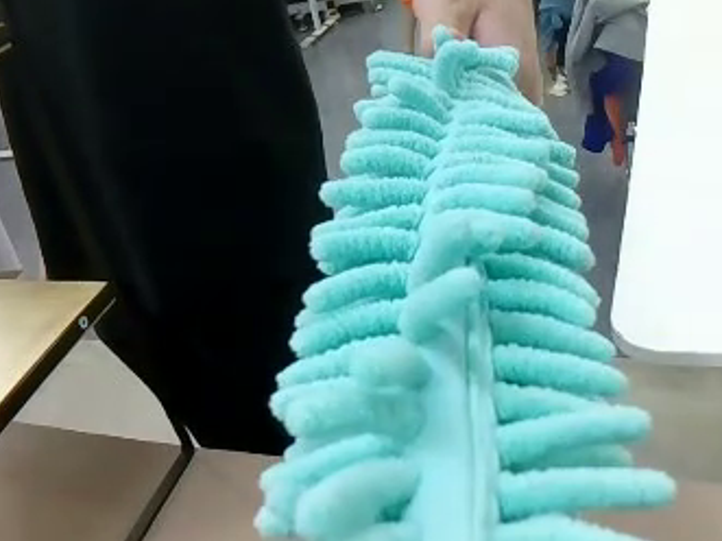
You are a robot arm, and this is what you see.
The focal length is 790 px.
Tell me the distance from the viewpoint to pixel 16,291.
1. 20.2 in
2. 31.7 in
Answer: 1.
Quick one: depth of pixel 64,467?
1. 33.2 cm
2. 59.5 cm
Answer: 2.
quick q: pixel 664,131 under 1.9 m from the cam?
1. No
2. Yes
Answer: 2.
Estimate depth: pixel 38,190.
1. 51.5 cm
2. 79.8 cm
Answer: 2.
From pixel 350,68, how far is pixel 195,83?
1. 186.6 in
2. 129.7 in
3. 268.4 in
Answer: 2.
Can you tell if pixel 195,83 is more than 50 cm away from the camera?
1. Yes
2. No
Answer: 1.
